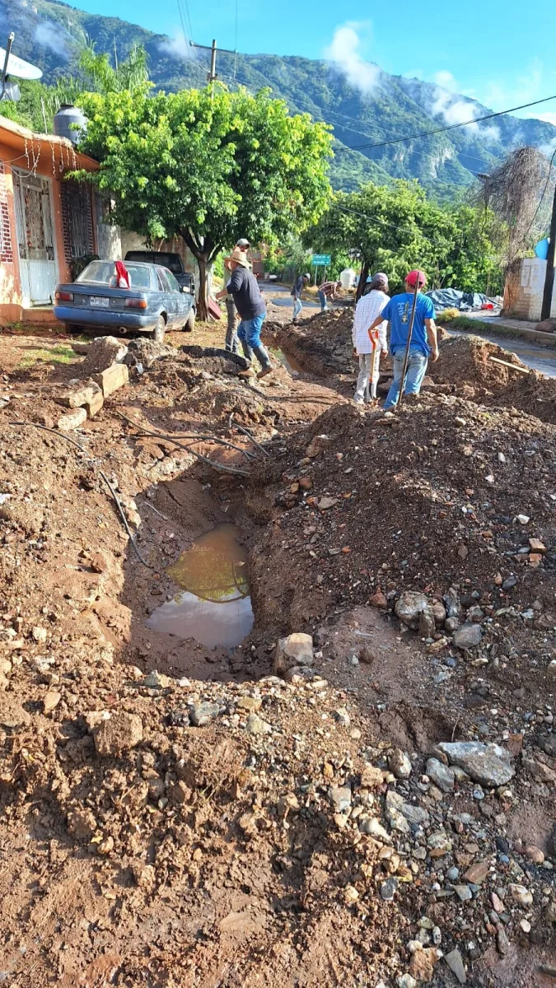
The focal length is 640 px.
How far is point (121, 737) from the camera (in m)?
2.781
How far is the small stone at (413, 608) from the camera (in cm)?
390.0
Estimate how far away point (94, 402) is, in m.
6.969
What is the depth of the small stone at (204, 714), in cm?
298.4
